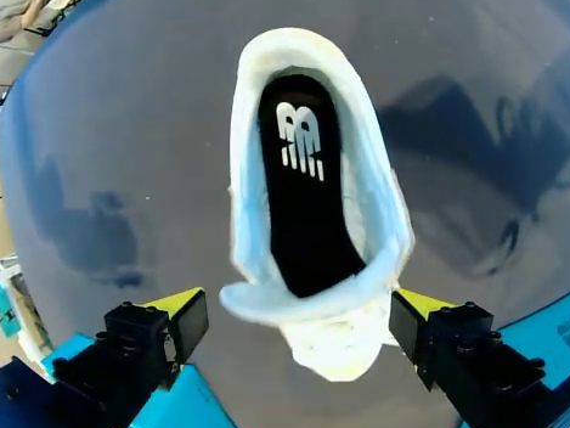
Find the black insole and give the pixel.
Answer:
(304,184)

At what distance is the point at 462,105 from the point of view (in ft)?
0.585

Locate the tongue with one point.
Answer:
(309,304)

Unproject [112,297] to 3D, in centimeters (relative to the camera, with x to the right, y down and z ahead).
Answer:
(-27.1, 13.5, 32.3)

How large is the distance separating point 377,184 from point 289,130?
7.6 cm

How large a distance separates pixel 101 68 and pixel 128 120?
11.1cm

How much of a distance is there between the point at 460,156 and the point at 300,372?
0.299 m

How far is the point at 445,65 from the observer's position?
173 mm

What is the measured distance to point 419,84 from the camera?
0.602 ft

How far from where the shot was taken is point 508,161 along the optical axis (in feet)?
0.583

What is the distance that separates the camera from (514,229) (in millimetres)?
189

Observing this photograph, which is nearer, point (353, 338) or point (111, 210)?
point (353, 338)

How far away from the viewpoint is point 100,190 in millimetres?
281

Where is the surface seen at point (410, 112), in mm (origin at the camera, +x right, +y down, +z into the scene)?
(108, -87, 192)

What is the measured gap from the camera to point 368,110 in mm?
124

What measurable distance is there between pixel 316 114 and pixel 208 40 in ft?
0.508

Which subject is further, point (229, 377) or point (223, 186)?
point (229, 377)

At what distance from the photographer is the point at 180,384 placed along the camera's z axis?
10.89 inches

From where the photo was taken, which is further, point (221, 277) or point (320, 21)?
point (221, 277)
